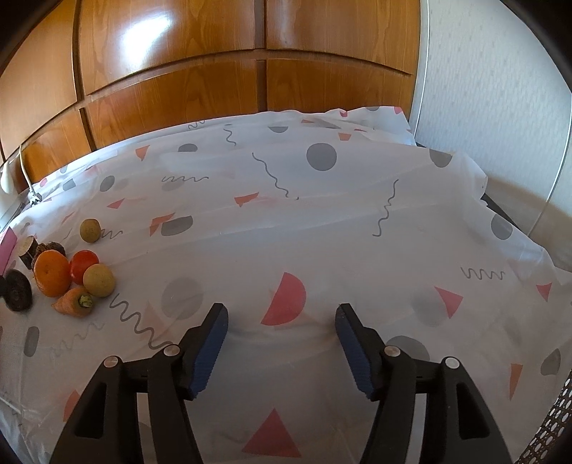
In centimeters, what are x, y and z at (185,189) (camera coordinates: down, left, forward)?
(-6.7, 10.7, 22.4)

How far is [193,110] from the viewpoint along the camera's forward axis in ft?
1.118

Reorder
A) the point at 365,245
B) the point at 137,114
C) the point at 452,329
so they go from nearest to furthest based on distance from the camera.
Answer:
the point at 452,329 → the point at 365,245 → the point at 137,114

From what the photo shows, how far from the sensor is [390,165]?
0.640 feet

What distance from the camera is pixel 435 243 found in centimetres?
16.3

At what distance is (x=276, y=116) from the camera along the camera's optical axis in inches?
14.73

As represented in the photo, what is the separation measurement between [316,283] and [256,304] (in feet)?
0.131

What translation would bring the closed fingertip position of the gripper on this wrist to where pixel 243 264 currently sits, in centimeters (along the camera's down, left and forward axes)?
(-2.6, 2.7, 1.9)

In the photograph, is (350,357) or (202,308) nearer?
(350,357)

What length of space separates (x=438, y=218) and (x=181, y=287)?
24.2 cm

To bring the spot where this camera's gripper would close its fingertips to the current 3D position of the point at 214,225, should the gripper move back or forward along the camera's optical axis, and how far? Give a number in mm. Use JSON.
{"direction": "forward", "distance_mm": 46}

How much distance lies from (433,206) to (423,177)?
0.033 m

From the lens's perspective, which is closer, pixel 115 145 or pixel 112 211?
pixel 112 211

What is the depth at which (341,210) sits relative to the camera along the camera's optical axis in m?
0.189

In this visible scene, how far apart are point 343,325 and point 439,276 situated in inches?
3.99

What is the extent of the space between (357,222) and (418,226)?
0.063 meters

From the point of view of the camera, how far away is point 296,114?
378mm

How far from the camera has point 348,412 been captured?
0.264 feet

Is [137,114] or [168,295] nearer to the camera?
[168,295]

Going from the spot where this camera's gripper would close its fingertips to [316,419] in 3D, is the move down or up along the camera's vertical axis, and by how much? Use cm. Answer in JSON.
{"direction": "down", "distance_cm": 4.3}

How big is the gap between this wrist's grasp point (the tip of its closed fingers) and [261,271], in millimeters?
29

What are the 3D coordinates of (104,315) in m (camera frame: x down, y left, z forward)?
(0.047, 0.124, 0.112)

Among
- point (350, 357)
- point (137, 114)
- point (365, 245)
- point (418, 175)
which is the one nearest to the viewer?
point (350, 357)

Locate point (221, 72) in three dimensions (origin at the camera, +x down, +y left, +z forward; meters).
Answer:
(-0.330, 0.111, 0.301)

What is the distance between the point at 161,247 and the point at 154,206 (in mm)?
72

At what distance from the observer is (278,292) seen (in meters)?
0.132

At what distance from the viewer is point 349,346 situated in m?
0.089
